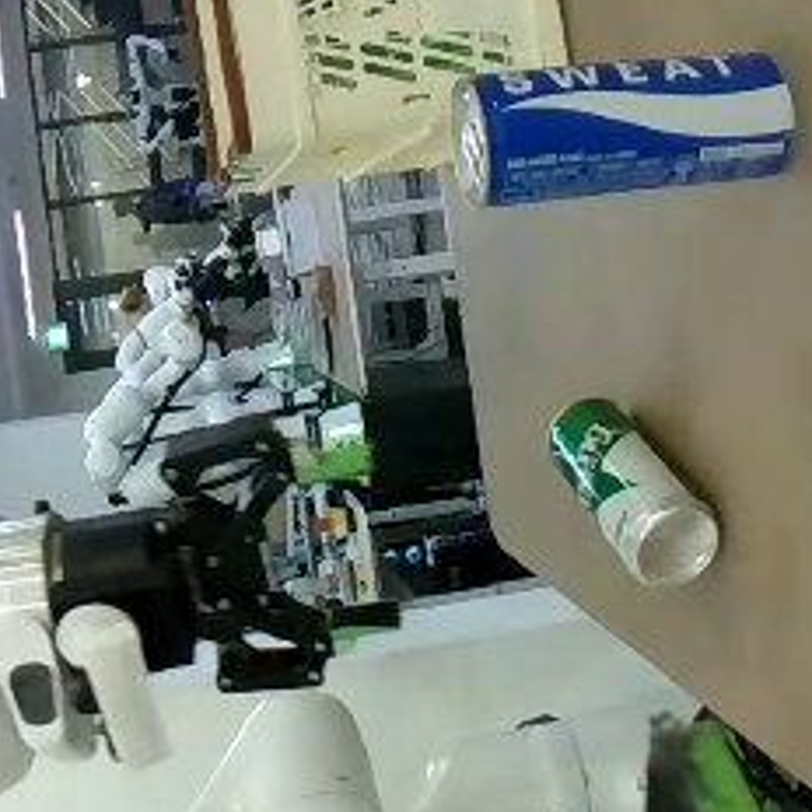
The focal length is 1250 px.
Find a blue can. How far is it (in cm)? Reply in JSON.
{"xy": [617, 127], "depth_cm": 45.8}
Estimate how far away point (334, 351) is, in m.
3.417
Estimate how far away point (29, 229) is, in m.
5.765
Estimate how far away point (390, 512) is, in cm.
395.2
